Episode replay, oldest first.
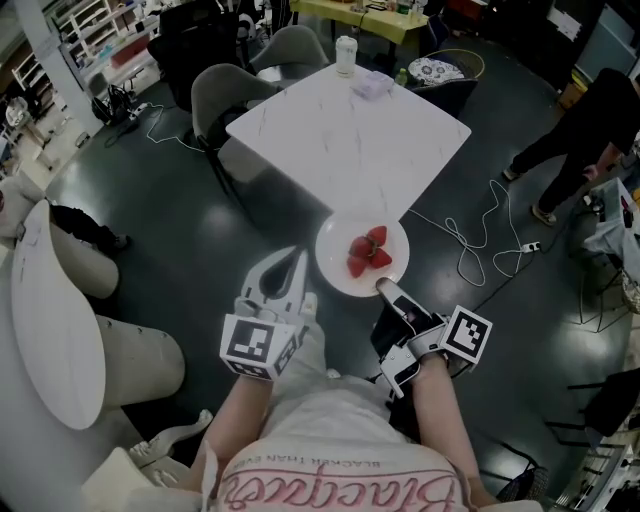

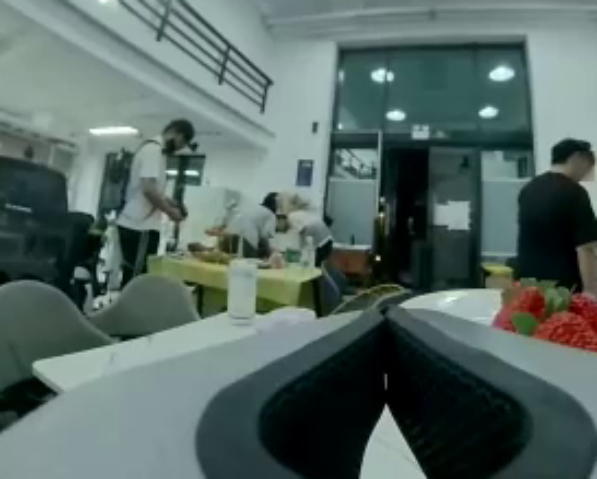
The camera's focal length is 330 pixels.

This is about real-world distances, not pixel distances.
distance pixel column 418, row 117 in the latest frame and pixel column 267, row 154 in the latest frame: 9.3 ft
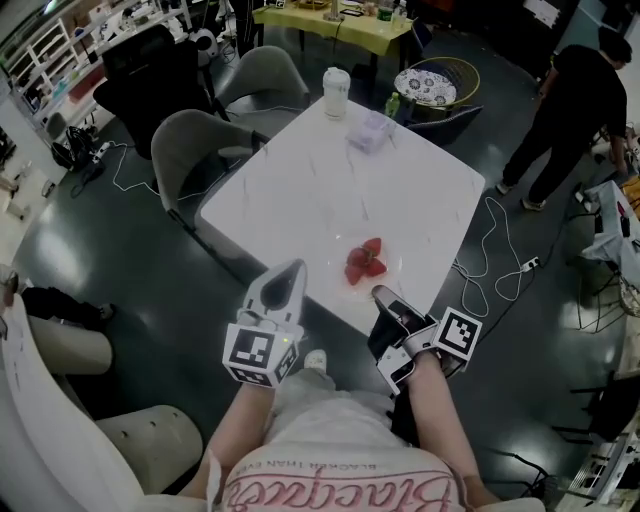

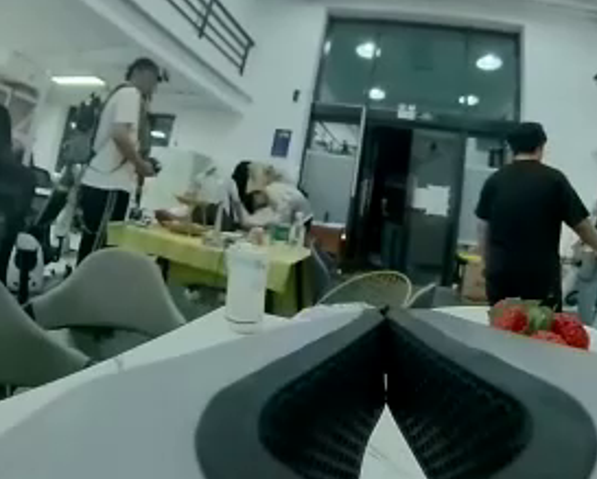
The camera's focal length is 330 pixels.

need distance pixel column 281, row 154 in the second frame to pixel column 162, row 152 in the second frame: 11.8 ft
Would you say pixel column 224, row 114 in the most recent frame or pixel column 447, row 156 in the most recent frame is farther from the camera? pixel column 224, row 114 in the most recent frame
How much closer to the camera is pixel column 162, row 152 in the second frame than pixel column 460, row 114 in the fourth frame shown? 7.1 ft
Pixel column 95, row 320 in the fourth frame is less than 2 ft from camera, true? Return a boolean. false
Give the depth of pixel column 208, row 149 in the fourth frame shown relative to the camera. 18.6 ft
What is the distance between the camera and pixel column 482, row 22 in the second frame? 14.1 ft
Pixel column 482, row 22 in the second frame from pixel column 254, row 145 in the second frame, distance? 15.5 ft
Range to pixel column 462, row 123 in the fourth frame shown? 15.3 ft
